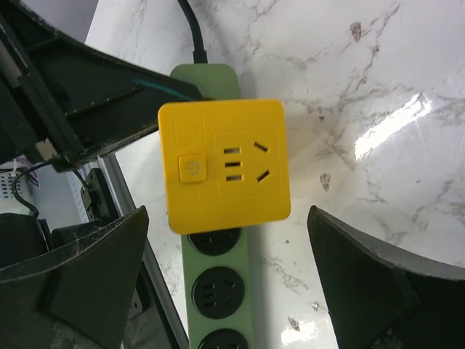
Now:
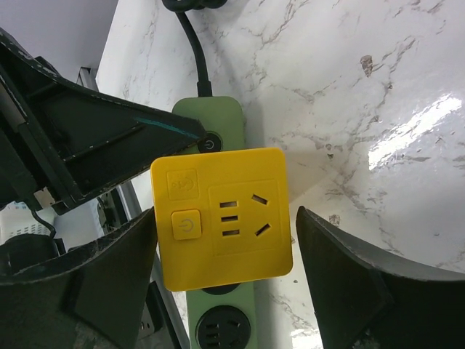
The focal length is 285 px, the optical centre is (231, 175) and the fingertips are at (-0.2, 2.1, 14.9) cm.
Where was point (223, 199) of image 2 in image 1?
[227, 145]
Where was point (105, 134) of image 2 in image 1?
[105, 93]
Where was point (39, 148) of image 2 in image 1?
[40, 101]
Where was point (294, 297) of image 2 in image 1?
[286, 257]
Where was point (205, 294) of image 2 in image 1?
[202, 256]
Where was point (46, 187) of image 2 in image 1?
[48, 139]
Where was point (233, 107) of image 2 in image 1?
[229, 75]
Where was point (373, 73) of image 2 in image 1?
[361, 38]
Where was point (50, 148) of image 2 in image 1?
[52, 101]
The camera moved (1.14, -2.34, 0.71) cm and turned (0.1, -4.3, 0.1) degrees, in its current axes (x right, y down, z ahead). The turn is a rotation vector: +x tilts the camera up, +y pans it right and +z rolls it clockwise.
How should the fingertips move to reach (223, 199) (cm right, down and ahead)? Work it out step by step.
In image 1: (227, 145)
Lens distortion: small
With the camera's turn undone = (227, 145) rotated by (-0.1, 4.3, -0.1) degrees = (248, 145)
Parallax in y = 145 - 199 = -54 px
Pixels from centre = 145 - 175 = -30 px
Depth = (focal length · move down - pixels from centre · move ahead) / parallax = (285 · (-2.34) - (-30) · 0.71) / (-54) = (-666.9 - (-21.3)) / (-54) = -645.6 / (-54) = 12.0 cm
Right of the camera = (x - centre x) · depth / focal length = (223 - 231) · 12.0 / 285 = -0.3 cm
Down from the camera = (y - centre y) · depth / focal length = (199 - 175) · 12.0 / 285 = 1.0 cm
From the fingertips = (right, down, depth) - fingertips = (-0.3, 1.0, 12.0) - (-0.2, 2.1, 14.9) = (-0.1, -1.1, -2.9) cm
Would closing now pinch that exact spot? no
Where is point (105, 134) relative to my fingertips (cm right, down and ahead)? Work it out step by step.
In image 1: (105, 93)
Lens distortion: small
With the camera's turn undone = (105, 93) rotated by (-0.1, 4.3, -0.1) degrees = (130, 96)
Parallax in y = 96 - 134 = -38 px
Pixels from centre = 96 - 175 = -79 px
Depth = (focal length · move down - pixels from centre · move ahead) / parallax = (285 · (-2.34) - (-79) · 0.71) / (-38) = (-666.9 - (-56.09)) / (-38) = -610.81 / (-38) = 16.1 cm
Right of the camera = (x - centre x) · depth / focal length = (105 - 231) · 16.1 / 285 = -7.1 cm
Down from the camera = (y - centre y) · depth / focal length = (134 - 175) · 16.1 / 285 = -2.3 cm
From the fingertips = (right, down, depth) - fingertips = (-7.1, -2.3, 16.1) - (-0.2, 2.1, 14.9) = (-6.9, -4.4, 1.2) cm
Would closing now pinch that exact spot? no
